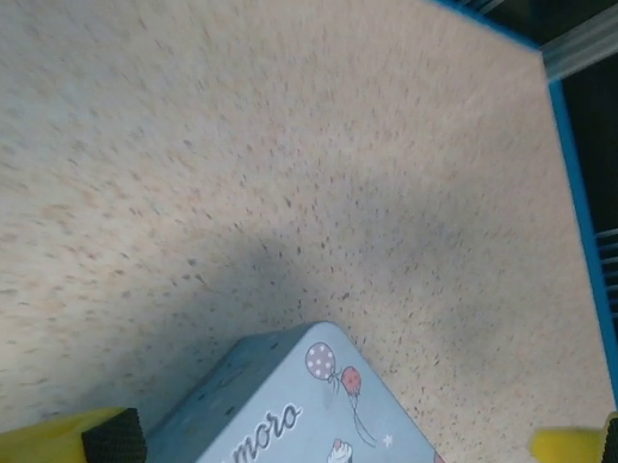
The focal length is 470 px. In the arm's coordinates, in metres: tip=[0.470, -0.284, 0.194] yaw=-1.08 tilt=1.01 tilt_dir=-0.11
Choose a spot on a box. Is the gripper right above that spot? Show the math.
Box: at (290, 455)
Going straight down, the gripper lands at: (119, 415)
Offset right in the image: about 0.048 m
Offset up in the image: about -0.013 m
Image right, in the arm's axes = (cos(yaw), sin(yaw)) = (cos(-1.08), sin(-1.08)) = (0.471, -0.882)
Image up, in the arm's axes = (-sin(yaw), cos(yaw)) = (0.882, 0.471)
Move = offset right * image right + offset up * image up = 0.048 * (0.471, -0.882) + (-0.013) * (0.882, 0.471) = (0.011, -0.048) m
New position = tip + move = (0.470, -0.284) + (0.011, -0.048) = (0.481, -0.332) m
Length of the move = sqrt(0.011^2 + (-0.048)^2) = 0.049 m
Lined up (within 0.02 m)? 0.049 >= 0.02, so no
